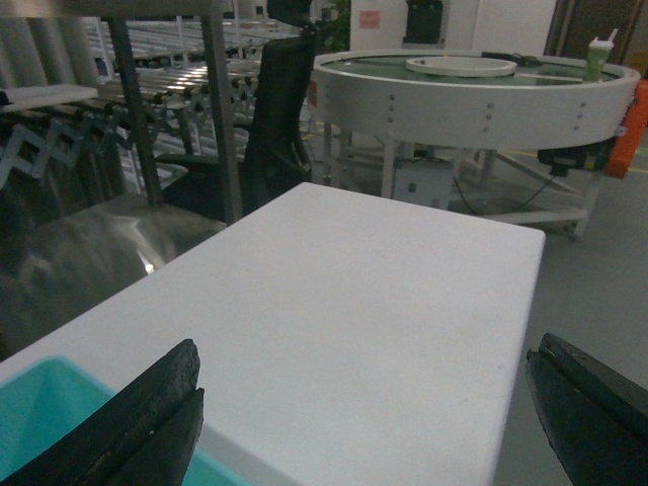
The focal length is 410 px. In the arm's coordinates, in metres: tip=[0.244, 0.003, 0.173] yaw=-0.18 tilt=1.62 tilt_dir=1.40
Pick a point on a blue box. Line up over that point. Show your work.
Blue box: pixel (42, 405)
Spot straight below the gripper: below the image
Error right in the image ≈ -0.228 m
Error up in the image ≈ 0.139 m
Image right, in the arm's axes = (cos(yaw), sin(yaw)) = (cos(-0.18), sin(-0.18)) = (0.984, -0.179)
Image up, in the arm's axes = (-sin(yaw), cos(yaw)) = (0.179, 0.984)
Move = error right × image right + error up × image up = -0.228 × (0.984, -0.179) + 0.139 × (0.179, 0.984) = (-0.199, 0.178) m
New position = tip + move = (0.244, 0.003) + (-0.199, 0.178) = (0.045, 0.181) m
Length of the move = √((-0.199)² + 0.178²) = 0.267 m
Lined up before the move (within 0.02 m)? 0.267 ≥ 0.02, so no
